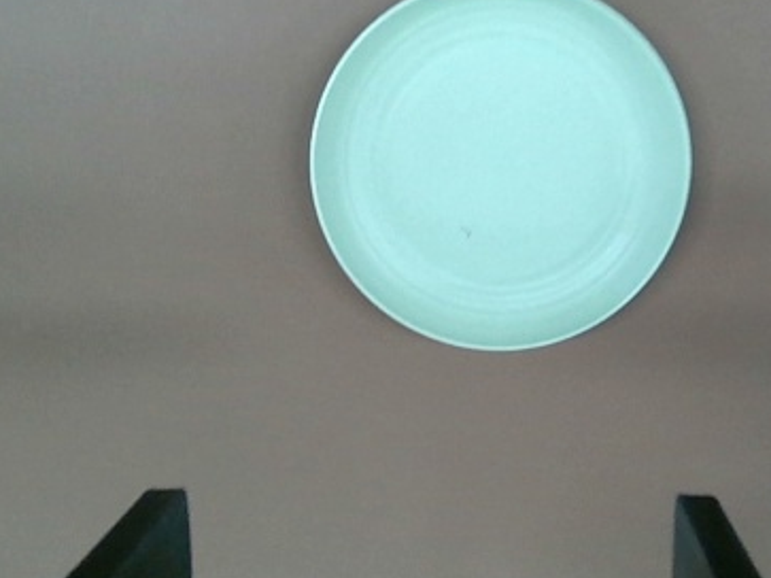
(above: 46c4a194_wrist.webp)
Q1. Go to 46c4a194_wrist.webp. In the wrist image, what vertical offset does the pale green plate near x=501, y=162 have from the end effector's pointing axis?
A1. I'd say 5.1 cm up.

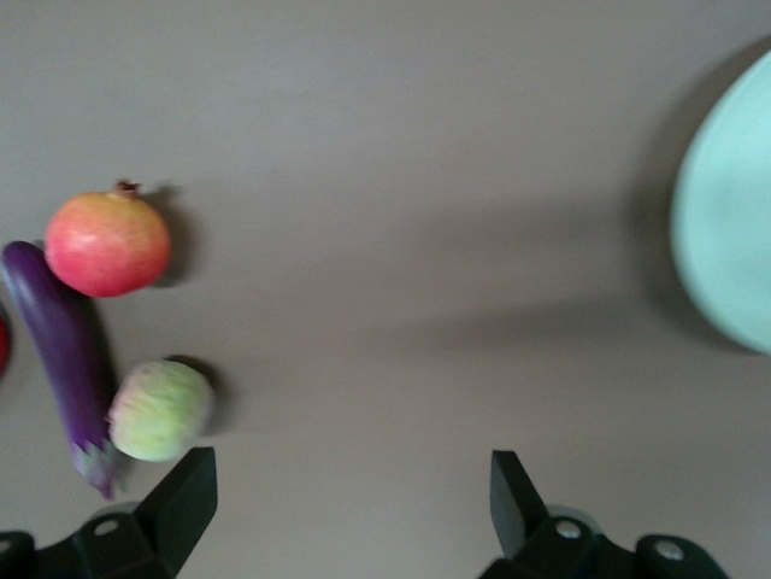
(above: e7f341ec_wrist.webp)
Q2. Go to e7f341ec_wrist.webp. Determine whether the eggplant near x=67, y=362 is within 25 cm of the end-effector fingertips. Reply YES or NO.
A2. NO

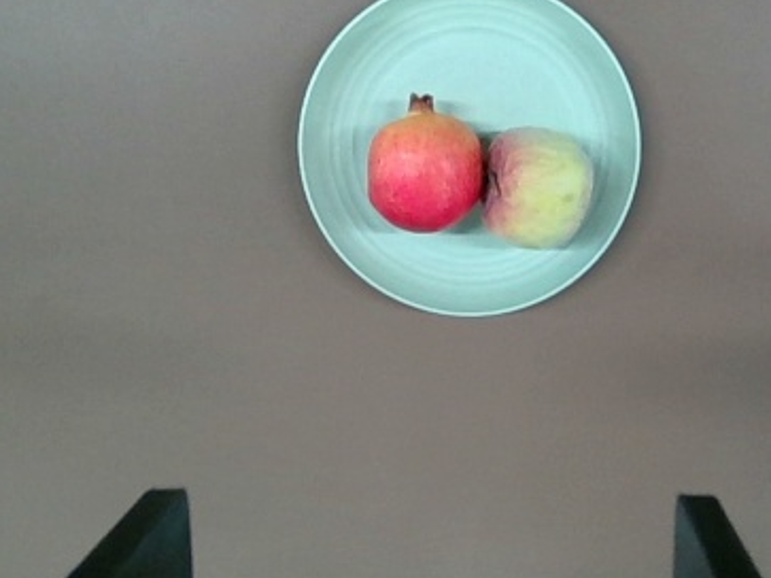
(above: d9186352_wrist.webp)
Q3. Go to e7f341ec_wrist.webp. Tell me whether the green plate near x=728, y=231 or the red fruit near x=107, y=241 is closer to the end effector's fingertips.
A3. The answer is the red fruit.

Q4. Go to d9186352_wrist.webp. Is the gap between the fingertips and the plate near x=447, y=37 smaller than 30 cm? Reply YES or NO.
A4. NO

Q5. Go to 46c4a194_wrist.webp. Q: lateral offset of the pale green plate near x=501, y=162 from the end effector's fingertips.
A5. 1.9 cm to the right or so.

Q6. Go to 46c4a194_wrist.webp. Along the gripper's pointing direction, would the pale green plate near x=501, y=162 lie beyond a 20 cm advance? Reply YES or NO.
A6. YES

